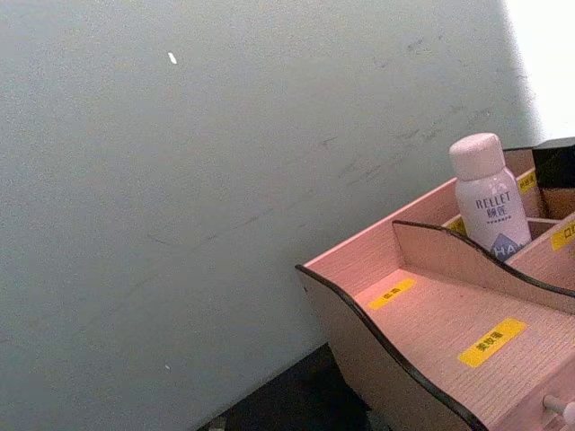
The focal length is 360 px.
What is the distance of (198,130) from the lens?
0.357 m

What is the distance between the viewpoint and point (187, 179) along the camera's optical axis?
1.188ft

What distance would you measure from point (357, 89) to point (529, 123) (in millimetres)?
287

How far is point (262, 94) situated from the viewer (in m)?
0.372

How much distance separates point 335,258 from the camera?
1.176 feet

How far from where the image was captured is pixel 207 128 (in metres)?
0.360

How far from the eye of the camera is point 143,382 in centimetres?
38.3

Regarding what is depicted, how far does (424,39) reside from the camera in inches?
16.72

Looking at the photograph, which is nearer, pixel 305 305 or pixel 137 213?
pixel 137 213

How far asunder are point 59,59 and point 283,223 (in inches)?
10.36

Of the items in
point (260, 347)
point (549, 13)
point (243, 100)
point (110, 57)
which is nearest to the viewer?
point (110, 57)

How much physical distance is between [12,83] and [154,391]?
1.095 ft

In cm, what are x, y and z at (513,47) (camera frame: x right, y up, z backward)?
(30.3, 22.0, -47.2)

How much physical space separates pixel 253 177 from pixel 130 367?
243 millimetres

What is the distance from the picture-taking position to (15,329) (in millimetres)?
334

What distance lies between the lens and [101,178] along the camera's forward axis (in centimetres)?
33.6

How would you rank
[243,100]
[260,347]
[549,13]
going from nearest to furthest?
[243,100] → [260,347] → [549,13]

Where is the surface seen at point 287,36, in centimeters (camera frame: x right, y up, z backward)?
(-0.2, 18.3, -37.0)

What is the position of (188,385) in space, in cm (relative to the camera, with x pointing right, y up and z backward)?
(-11.5, -20.0, -40.1)

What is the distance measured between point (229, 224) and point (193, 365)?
16.7 centimetres

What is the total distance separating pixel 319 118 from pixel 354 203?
0.362 feet

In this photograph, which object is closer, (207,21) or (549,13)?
(207,21)

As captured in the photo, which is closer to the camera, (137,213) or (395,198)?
(137,213)
